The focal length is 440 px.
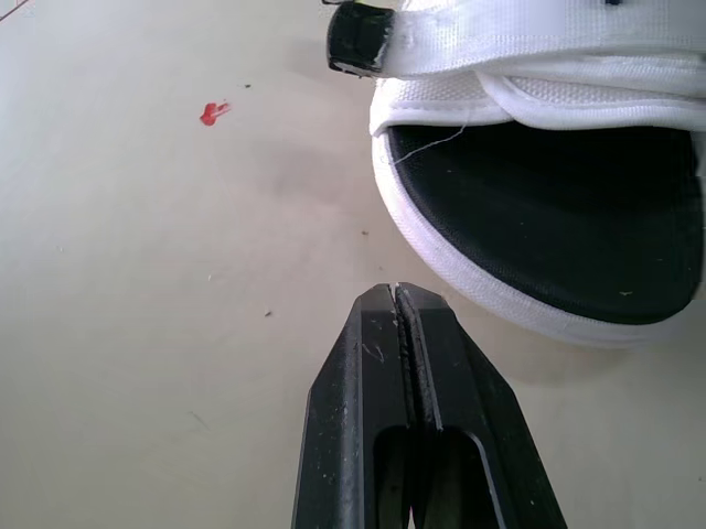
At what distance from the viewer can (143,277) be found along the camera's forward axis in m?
0.143

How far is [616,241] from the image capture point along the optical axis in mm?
113

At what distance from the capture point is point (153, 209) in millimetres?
158

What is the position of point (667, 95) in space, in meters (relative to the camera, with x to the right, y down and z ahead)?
(0.072, -0.038, 0.099)

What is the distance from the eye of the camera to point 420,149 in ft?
0.423

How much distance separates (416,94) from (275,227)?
0.064m

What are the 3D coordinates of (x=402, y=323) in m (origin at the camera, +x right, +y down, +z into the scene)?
(0.008, 0.011, 0.076)

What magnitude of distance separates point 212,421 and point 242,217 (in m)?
0.069

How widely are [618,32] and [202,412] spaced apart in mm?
139

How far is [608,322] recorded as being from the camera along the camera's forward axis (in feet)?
0.337

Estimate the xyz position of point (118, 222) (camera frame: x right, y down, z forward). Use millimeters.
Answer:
(-85, -15, 156)

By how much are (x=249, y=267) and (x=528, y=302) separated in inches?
3.39

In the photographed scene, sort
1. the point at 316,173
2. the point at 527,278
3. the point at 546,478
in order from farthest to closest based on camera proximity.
the point at 316,173 → the point at 527,278 → the point at 546,478

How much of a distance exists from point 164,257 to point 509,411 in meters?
0.124

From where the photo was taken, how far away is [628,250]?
0.366 ft

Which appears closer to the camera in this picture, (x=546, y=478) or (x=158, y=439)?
(x=546, y=478)

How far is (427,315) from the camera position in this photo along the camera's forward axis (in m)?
0.073

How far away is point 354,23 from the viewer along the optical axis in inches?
4.61

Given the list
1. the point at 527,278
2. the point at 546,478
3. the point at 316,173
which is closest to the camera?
the point at 546,478

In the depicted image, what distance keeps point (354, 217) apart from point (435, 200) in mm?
37

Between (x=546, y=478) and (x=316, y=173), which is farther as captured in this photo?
(x=316, y=173)

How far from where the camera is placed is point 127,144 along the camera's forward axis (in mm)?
176

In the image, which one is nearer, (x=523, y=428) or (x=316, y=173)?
(x=523, y=428)
